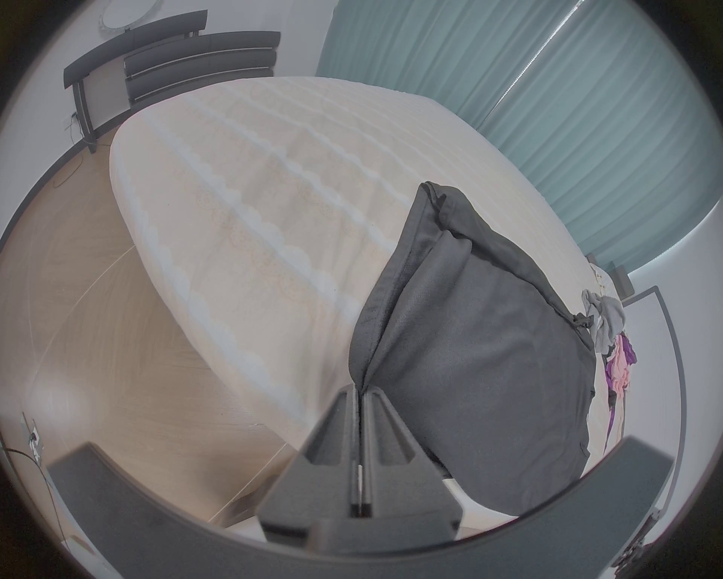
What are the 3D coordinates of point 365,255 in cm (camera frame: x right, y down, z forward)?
(0.4, -2.9, 16.4)

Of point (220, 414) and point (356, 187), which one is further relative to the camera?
point (220, 414)

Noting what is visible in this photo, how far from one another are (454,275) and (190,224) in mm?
238

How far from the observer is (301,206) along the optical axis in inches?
6.37

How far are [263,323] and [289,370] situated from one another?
1.34 inches

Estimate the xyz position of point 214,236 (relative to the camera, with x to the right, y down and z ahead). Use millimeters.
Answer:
(-111, -40, 124)

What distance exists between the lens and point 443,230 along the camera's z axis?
21.1 cm

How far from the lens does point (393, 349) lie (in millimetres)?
133

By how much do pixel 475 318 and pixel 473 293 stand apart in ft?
0.092

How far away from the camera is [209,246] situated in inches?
4.74

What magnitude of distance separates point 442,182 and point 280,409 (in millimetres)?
355

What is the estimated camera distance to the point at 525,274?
0.232 m

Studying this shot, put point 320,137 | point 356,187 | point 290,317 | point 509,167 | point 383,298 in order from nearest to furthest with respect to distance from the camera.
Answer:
point 290,317 < point 383,298 < point 356,187 < point 320,137 < point 509,167

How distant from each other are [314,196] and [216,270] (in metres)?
0.108

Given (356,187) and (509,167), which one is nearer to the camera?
(356,187)

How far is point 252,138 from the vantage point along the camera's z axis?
17.8 cm

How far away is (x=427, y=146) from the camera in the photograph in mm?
337

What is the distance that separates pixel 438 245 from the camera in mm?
188

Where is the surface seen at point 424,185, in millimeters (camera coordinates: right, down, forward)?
(86, -141, 239)

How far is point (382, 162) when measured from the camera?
239mm

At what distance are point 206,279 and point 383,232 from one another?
15.5 cm

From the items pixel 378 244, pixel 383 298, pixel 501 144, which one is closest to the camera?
pixel 383 298

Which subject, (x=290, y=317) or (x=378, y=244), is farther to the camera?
(x=378, y=244)
